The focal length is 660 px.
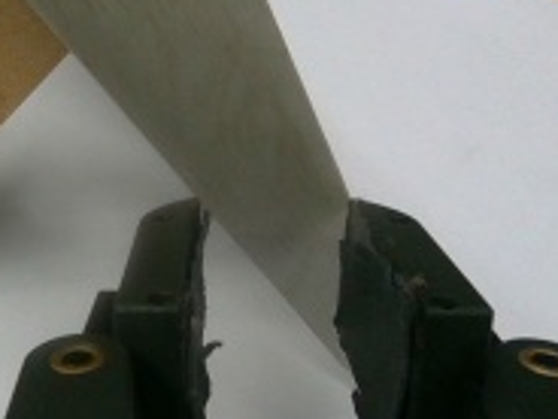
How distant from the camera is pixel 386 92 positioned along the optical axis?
308mm

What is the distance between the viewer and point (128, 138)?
0.937ft

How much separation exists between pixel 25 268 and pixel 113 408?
7.67 inches

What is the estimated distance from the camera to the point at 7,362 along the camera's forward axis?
0.216 metres

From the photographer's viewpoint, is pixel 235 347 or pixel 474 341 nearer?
pixel 474 341

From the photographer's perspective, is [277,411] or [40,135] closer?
[277,411]

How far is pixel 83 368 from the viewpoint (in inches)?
2.68

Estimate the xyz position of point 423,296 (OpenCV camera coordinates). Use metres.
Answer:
(0.017, 0.010, 0.080)

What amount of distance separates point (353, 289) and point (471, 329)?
0.024m

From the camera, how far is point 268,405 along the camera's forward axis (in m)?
0.211

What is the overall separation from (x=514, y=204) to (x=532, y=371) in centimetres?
20.5

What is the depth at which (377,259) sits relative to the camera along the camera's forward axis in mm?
91

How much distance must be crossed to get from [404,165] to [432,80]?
0.057m

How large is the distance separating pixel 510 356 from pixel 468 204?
0.198 meters

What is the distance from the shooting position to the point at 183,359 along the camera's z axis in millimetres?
76

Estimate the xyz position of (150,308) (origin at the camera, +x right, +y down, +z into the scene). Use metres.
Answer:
(-0.015, 0.011, 0.074)

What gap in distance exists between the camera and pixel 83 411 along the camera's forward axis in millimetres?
62

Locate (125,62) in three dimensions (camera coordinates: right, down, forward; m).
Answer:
(-0.026, -0.025, 0.109)

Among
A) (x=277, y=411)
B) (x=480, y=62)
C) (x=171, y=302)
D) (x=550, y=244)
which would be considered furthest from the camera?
(x=480, y=62)

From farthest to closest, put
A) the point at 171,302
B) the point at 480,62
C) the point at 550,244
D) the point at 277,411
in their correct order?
the point at 480,62 > the point at 550,244 > the point at 277,411 > the point at 171,302

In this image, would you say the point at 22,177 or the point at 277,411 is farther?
the point at 22,177

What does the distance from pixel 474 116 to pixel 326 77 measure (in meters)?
0.068

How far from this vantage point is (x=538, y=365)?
0.074 meters
